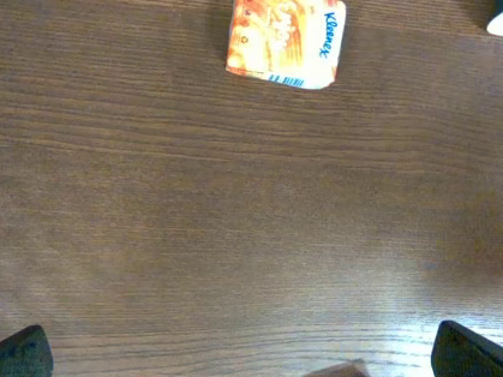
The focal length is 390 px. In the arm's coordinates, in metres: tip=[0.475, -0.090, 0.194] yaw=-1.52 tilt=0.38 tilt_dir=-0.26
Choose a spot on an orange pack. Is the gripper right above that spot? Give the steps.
Orange pack: pixel (287, 25)
Going straight down, the gripper lands at: (210, 225)
Error right in the picture ≈ 0.048 m
Error up in the picture ≈ 0.137 m
Picture right, in the arm's axes = (cos(yaw), sin(yaw)) = (cos(-1.52), sin(-1.52)) = (0.051, -0.999)
Picture up, in the arm's axes = (-sin(yaw), cos(yaw)) = (0.999, 0.051)
Move = error right × picture right + error up × picture up = 0.048 × (0.051, -0.999) + 0.137 × (0.999, 0.051) = (0.139, -0.041) m
New position = tip + move = (0.475, -0.090) + (0.139, -0.041) = (0.614, -0.131) m
Distance to move = √(0.139² + (-0.041)²) = 0.145 m
Lined up (within 0.02 m)? 0.145 ≥ 0.02, so no
